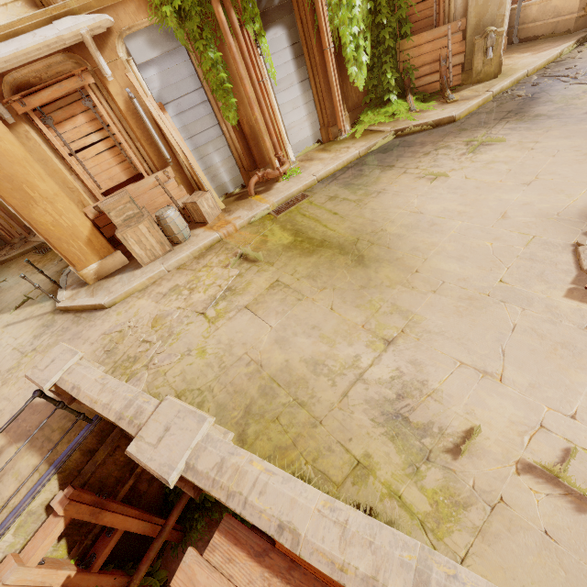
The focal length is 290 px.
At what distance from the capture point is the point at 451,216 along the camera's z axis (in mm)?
5195

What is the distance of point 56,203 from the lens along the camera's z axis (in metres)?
6.36

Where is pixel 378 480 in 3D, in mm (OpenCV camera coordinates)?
(814, 1791, 2816)

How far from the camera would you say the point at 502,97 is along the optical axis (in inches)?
316

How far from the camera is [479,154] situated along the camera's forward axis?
20.9ft

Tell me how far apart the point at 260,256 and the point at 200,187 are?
10.6 feet

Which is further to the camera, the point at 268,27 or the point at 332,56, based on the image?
the point at 332,56

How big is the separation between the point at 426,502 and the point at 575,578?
981 mm

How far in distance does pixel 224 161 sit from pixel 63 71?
363 cm

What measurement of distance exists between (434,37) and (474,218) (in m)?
7.15

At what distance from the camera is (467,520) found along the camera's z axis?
2.43m

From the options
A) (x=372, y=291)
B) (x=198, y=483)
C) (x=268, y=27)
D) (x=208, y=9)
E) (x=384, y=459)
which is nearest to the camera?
(x=198, y=483)

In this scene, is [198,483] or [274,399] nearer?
[198,483]

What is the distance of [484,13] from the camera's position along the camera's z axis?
799cm

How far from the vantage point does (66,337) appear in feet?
20.8

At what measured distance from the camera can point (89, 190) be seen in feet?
22.7

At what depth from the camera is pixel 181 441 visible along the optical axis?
240 cm

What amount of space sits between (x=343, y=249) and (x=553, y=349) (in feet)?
10.9

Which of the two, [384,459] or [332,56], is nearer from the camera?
[384,459]

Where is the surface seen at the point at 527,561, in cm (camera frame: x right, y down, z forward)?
(174, 199, 218)

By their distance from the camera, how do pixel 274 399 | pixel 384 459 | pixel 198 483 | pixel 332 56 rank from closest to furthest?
pixel 198 483 < pixel 384 459 < pixel 274 399 < pixel 332 56

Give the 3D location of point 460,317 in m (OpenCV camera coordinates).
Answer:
(2.14, 0.31, 3.75)

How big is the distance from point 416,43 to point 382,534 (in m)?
11.6
